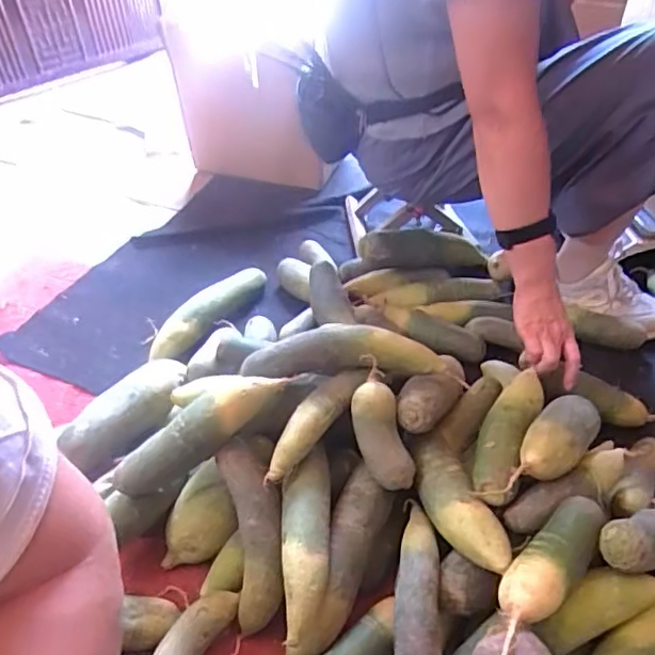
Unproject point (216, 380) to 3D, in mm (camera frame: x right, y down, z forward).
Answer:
(-132, 63, 722)

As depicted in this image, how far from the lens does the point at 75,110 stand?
66.93 inches

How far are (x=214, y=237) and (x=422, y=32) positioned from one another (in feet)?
2.13

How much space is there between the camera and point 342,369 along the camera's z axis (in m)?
0.73

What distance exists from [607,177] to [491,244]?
38.4 centimetres

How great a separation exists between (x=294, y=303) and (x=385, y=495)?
0.48 meters

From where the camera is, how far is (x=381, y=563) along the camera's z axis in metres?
0.70

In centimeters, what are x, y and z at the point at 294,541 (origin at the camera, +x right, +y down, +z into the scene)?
(-3.4, 22.6, 63.3)

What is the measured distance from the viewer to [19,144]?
5.406ft

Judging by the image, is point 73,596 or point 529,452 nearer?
point 73,596

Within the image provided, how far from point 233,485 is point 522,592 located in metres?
0.33

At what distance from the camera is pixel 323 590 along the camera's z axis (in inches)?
24.11

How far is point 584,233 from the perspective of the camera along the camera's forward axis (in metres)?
0.99

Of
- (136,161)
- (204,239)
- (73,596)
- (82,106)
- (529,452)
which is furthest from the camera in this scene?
(82,106)

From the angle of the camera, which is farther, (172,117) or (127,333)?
(172,117)

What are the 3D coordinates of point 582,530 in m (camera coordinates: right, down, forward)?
(0.253, 0.201, 0.587)

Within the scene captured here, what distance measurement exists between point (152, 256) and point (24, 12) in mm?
968

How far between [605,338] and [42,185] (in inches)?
53.80

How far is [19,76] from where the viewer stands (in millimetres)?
1753

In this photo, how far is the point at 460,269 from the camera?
3.639 ft

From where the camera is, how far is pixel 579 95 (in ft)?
2.83

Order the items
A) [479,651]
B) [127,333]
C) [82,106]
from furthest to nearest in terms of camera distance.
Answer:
[82,106], [127,333], [479,651]
